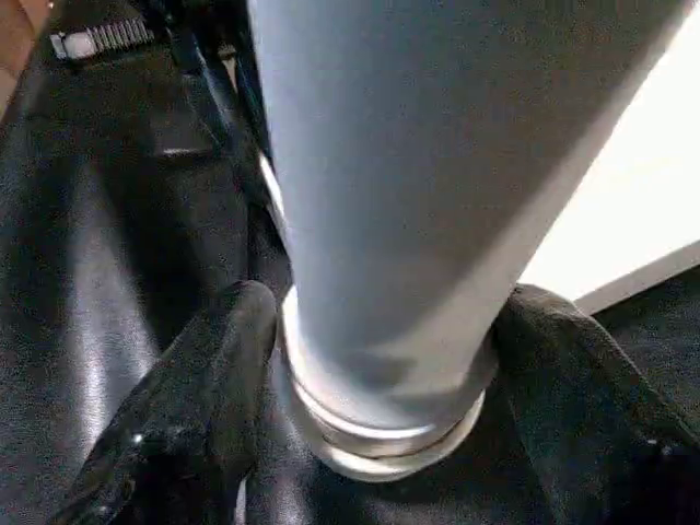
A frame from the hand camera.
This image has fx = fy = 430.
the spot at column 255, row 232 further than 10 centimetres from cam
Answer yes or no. yes
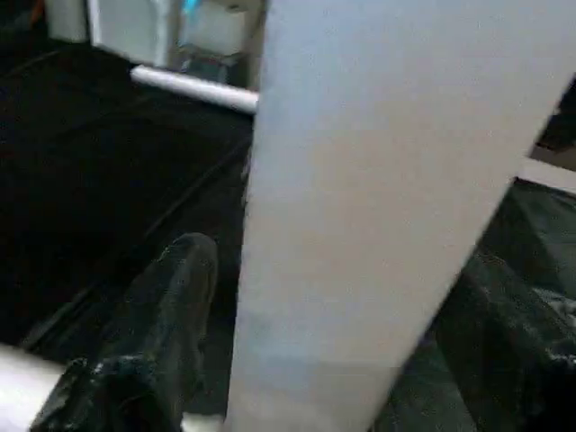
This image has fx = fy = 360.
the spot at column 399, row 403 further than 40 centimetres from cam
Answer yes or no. no
